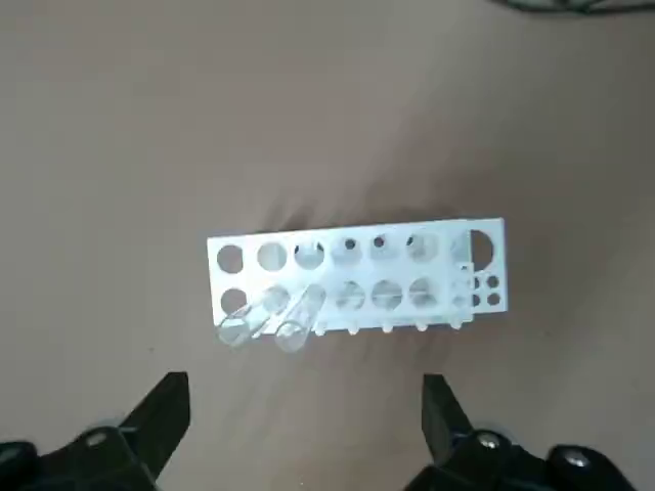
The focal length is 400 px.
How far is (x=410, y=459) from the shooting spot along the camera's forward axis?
40.7cm

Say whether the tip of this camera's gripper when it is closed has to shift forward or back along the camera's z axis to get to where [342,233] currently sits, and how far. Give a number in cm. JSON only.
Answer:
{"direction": "forward", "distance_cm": 14.0}

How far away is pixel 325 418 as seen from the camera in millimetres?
410

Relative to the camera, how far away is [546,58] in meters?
0.37

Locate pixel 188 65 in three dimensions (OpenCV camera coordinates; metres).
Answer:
(-0.140, -0.185, 0.393)

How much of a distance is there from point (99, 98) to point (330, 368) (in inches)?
14.31

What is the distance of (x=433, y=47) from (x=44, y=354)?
20.27 inches

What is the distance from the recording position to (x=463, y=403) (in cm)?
39.8

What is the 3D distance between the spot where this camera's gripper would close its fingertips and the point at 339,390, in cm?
26.8

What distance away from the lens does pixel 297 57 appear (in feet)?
1.26

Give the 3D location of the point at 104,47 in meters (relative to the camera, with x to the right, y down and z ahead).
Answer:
(-0.227, -0.207, 0.399)

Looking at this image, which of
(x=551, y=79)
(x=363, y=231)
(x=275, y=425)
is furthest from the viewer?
(x=275, y=425)

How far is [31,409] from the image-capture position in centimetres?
43.7

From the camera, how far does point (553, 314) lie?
383 mm

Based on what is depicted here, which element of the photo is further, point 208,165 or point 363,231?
point 208,165

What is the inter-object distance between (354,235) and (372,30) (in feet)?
0.71

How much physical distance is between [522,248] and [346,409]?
23.8 cm

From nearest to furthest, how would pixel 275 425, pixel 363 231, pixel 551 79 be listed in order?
pixel 363 231, pixel 551 79, pixel 275 425

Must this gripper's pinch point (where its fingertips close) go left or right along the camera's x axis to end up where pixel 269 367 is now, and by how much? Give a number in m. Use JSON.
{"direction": "left", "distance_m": 0.053}

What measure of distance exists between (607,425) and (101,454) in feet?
1.50

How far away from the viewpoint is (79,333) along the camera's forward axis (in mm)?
425

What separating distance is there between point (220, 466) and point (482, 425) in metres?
0.28

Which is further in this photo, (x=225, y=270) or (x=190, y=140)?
(x=190, y=140)

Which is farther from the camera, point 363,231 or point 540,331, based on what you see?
point 540,331

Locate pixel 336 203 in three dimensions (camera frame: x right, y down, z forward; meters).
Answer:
(0.007, -0.047, 0.391)

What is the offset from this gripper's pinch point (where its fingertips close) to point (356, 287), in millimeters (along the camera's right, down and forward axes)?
(29, -23, 141)

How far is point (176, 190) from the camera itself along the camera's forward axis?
404 millimetres
